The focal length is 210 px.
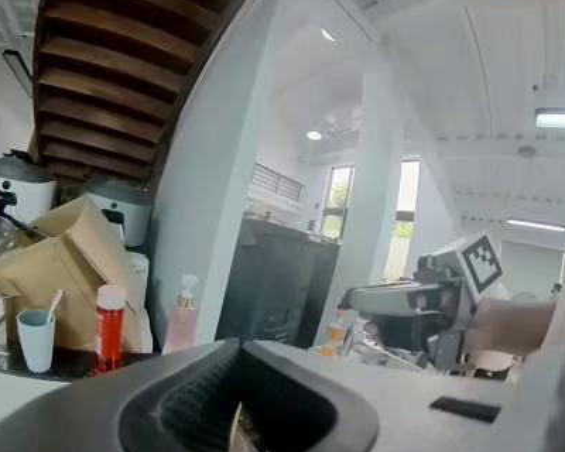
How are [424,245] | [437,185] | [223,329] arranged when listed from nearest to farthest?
1. [223,329]
2. [437,185]
3. [424,245]

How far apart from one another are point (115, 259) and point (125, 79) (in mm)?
1687

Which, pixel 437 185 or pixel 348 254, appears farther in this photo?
pixel 437 185

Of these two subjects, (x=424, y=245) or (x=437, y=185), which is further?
(x=424, y=245)

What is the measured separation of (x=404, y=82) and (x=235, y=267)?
1.99 metres

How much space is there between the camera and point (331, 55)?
1.44 m

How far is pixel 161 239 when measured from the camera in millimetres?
1640

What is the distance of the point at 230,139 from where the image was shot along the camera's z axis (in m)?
0.92

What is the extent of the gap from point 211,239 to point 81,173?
2.24 metres

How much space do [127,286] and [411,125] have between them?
291.0cm

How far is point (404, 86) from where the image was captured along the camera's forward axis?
1.56 m

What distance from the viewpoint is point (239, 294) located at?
103.0 cm

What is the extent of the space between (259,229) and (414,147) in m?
2.60

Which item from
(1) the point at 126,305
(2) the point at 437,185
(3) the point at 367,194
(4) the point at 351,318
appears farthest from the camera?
(2) the point at 437,185

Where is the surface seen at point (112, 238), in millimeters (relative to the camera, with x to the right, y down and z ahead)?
(-603, 36, 611)

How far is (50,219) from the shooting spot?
0.54 metres

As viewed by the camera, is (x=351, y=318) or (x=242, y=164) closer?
(x=242, y=164)

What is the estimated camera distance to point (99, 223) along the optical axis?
55.3 centimetres

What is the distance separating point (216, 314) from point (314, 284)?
748 mm

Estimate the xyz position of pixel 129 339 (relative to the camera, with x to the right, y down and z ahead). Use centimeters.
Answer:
(-41.3, 31.6, 44.3)

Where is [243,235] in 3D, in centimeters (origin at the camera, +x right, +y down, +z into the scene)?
(-19.3, 4.5, 105.2)

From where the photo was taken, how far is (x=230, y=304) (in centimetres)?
101.3

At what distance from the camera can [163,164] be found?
2380 mm
